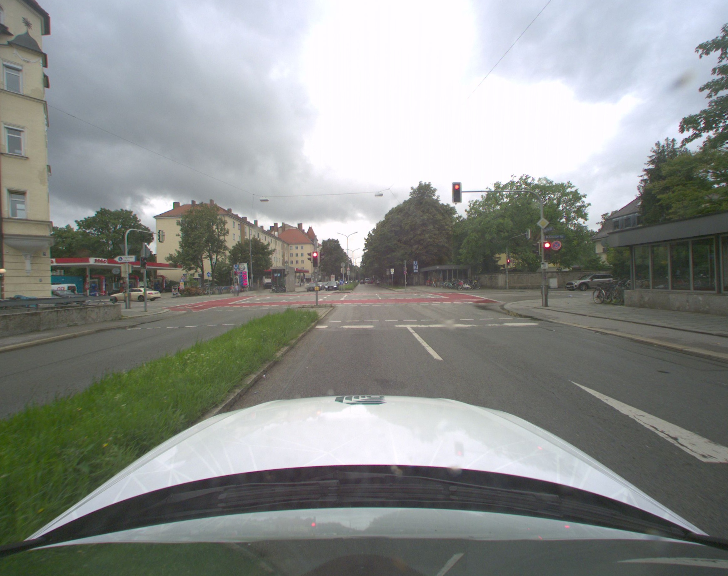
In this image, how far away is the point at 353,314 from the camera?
13123 millimetres

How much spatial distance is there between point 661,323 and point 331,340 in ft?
30.0

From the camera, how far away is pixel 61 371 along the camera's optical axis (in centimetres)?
558

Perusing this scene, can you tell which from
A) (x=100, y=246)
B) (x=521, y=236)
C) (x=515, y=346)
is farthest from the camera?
(x=100, y=246)

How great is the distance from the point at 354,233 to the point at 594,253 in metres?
36.4

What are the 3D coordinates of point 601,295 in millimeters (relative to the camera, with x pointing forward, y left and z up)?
(14267, -10938, -326)

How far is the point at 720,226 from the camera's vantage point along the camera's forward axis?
8.90m

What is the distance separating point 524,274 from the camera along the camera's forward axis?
112ft

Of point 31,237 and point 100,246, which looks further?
point 100,246

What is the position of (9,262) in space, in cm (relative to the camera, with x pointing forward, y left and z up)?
(1635, 1981, 141)

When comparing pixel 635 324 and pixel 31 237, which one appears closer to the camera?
pixel 635 324

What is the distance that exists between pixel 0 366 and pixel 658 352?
1332cm

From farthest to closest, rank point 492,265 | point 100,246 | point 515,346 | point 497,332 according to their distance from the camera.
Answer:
point 100,246, point 492,265, point 497,332, point 515,346

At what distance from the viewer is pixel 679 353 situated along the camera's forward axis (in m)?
6.15

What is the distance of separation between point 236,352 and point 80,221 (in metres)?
82.2

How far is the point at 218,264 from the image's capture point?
195 ft

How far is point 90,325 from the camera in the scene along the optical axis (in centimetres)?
1189

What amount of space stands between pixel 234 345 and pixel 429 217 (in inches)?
2065

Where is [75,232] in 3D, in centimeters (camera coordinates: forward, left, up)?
(7177, 7069, 1336)

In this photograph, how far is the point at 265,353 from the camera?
17.4ft

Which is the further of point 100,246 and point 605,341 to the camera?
point 100,246

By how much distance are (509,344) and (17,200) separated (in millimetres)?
28619

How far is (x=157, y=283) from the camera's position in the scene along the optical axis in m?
57.8
